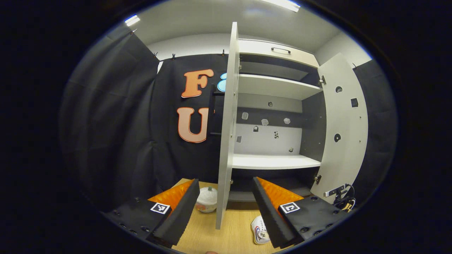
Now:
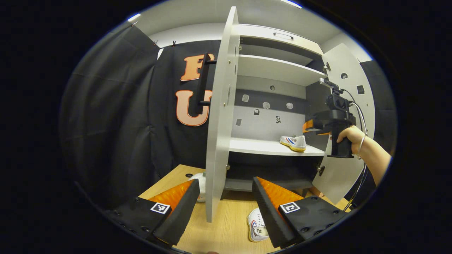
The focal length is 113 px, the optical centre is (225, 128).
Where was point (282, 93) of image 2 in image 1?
[280, 109]
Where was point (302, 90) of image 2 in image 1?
[298, 104]
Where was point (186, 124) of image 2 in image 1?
[187, 141]
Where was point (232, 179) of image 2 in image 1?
[235, 192]
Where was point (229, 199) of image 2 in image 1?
[233, 209]
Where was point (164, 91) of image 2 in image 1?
[165, 108]
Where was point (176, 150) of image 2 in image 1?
[177, 165]
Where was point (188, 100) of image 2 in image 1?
[189, 117]
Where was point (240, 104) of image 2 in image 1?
[240, 122]
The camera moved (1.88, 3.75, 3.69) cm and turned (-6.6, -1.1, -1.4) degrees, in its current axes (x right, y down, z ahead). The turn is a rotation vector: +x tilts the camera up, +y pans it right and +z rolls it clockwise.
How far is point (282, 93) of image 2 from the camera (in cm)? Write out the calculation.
In image 1: (280, 109)
Lens distortion: too large to triangulate
Estimated depth ≈ 60.8 cm
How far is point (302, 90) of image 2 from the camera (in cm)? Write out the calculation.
In image 1: (298, 104)
Lens distortion: too large to triangulate
Estimated depth ≈ 59.1 cm
